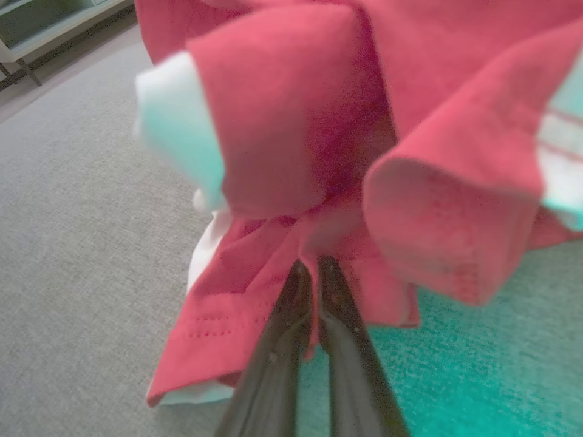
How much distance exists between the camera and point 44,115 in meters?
0.313

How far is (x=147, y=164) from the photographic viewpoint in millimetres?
193

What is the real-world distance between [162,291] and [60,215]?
106 mm

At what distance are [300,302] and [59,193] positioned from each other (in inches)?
7.79

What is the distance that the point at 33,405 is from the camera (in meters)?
0.116

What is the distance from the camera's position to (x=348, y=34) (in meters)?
0.067

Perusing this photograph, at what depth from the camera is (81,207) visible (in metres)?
0.184

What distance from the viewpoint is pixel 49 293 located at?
0.149m

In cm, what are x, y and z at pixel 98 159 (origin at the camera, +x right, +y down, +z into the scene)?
(-13.2, -4.0, 21.4)

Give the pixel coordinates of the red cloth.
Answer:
(299, 139)

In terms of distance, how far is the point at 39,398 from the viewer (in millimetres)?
116

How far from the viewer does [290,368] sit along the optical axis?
0.208 feet

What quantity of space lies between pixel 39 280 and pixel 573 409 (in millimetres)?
223

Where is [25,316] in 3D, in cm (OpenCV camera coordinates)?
(-12.8, 4.7, 14.4)

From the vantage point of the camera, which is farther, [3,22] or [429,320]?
[3,22]

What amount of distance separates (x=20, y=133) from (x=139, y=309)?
0.933ft

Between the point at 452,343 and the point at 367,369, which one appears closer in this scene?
the point at 367,369

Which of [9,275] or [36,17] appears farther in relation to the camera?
[36,17]
